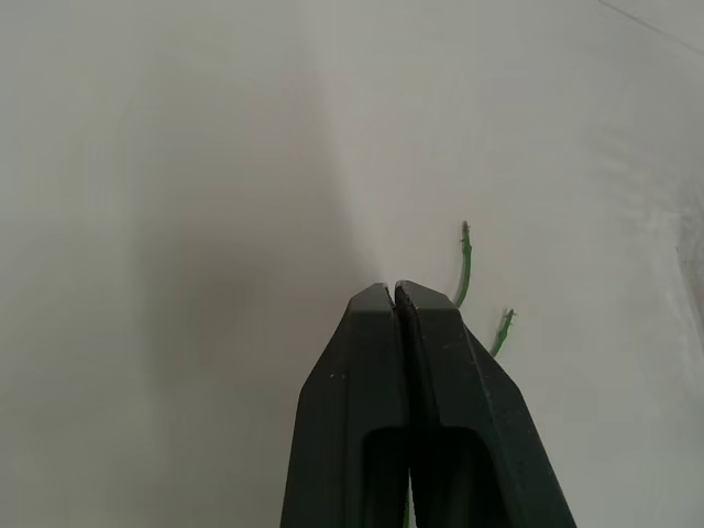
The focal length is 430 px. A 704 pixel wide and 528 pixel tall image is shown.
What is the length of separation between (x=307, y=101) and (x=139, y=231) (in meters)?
0.062

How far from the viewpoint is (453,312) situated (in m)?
0.075

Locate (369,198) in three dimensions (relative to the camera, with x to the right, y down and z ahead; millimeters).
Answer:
(5, -19, 127)

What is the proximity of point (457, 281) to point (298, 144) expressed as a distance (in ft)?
0.204

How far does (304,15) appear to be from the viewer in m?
0.136

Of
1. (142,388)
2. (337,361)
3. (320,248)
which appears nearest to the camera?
(337,361)

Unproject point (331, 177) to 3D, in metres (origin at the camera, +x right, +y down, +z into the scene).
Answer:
(-0.006, -0.025, 0.123)

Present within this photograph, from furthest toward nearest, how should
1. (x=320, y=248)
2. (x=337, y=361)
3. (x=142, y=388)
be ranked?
(x=320, y=248) > (x=142, y=388) > (x=337, y=361)

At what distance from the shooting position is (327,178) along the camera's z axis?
123mm

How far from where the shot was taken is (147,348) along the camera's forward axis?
90mm

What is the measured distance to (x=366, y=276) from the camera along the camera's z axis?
119 millimetres

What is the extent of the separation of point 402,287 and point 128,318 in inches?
2.27

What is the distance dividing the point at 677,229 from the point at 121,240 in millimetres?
275

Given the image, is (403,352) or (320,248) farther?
(320,248)

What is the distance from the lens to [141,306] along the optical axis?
3.63 inches

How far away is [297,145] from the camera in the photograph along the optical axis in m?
0.121

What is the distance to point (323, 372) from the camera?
0.066 meters

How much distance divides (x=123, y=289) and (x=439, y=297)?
0.066 meters

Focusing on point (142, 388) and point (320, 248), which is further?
point (320, 248)

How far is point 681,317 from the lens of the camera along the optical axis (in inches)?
8.60

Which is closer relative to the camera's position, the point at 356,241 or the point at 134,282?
the point at 134,282

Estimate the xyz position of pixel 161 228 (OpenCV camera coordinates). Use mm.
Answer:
(-44, -8, 99)
